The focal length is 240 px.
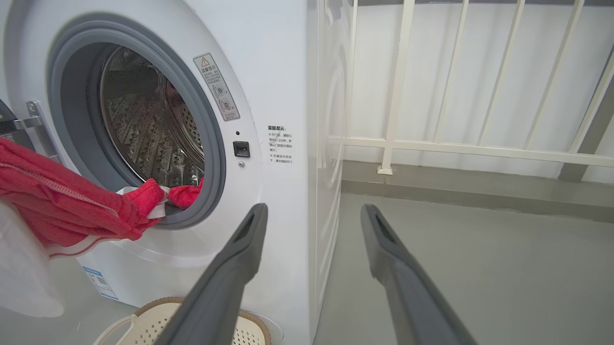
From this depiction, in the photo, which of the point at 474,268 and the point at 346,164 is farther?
the point at 346,164

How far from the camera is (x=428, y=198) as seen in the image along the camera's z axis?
108.5 centimetres

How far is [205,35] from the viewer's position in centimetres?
26.2

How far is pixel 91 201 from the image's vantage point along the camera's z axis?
0.289 meters

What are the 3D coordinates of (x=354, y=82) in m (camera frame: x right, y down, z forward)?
(0.232, -0.533, 1.143)

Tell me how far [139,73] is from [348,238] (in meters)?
0.810

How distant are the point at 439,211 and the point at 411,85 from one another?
1.994 feet

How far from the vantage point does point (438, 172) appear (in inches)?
48.11

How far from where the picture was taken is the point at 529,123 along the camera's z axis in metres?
1.020

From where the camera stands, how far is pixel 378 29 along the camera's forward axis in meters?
1.047

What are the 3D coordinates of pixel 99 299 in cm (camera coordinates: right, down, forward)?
(-59.0, 30.8, 64.5)

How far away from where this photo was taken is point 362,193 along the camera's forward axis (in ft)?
3.835

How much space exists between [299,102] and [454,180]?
113.9 cm

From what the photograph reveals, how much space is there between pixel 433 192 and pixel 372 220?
112.1 centimetres

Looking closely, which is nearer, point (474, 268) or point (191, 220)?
point (191, 220)

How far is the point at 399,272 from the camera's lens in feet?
0.239

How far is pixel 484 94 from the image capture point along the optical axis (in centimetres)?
103.4

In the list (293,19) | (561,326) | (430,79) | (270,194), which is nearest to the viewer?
(293,19)

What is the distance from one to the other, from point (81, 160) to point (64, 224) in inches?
7.47

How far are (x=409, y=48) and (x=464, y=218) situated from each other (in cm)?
79.5

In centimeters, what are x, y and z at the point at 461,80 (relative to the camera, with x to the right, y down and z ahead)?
(69.8, -50.2, 104.0)

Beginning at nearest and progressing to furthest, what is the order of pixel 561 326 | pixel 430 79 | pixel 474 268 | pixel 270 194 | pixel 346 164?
pixel 270 194 → pixel 561 326 → pixel 474 268 → pixel 430 79 → pixel 346 164

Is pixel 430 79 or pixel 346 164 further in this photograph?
pixel 346 164
